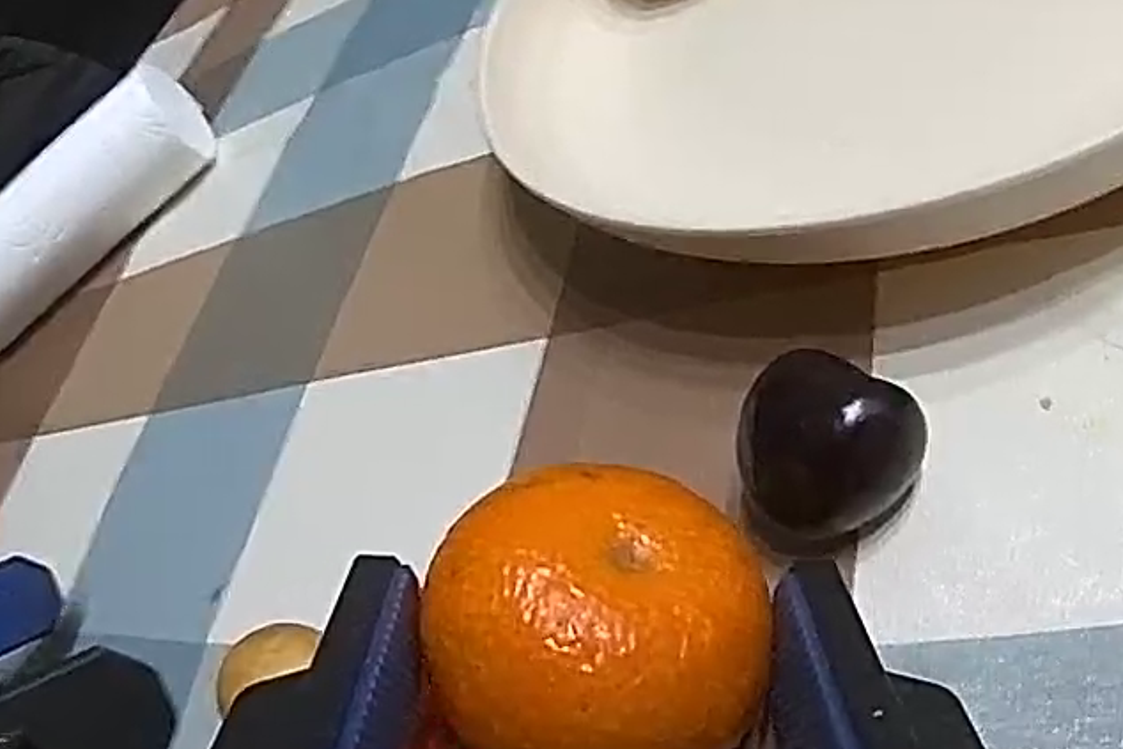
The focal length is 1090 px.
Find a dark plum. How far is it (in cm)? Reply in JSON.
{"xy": [831, 461], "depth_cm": 13.6}
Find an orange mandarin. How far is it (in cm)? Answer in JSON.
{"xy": [597, 629], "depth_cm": 10.9}
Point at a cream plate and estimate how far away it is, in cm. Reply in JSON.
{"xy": [898, 239], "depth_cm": 14.9}
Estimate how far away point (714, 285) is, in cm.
19.4
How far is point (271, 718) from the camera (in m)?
0.088
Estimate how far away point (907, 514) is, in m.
0.145
